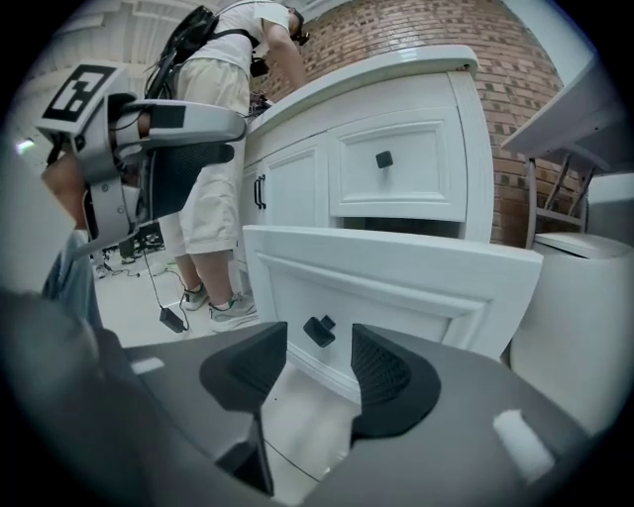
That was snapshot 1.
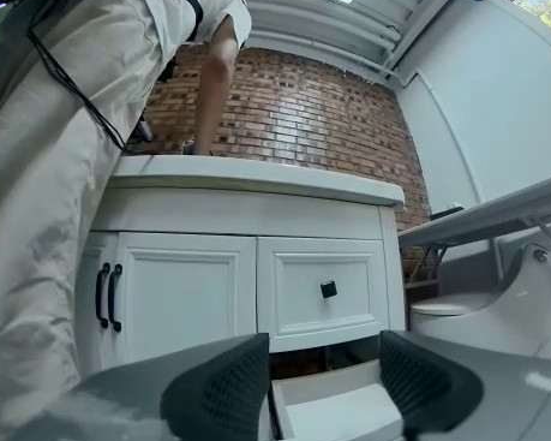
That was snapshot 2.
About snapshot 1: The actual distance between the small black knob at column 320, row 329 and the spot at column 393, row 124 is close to 0.368 metres.
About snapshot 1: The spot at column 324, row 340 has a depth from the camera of 0.144 metres.
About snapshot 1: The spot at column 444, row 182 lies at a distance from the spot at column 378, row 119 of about 0.180 metres.
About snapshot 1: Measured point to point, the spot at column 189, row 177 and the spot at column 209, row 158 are 0.035 metres apart.
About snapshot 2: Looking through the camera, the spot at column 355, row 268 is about 0.349 metres away.
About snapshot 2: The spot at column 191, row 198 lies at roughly 0.363 metres from the camera.
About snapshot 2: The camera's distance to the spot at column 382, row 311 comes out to 0.319 metres.
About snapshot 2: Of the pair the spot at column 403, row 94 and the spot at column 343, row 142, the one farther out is the spot at column 403, row 94.
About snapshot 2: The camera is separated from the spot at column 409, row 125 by 1.170 metres.
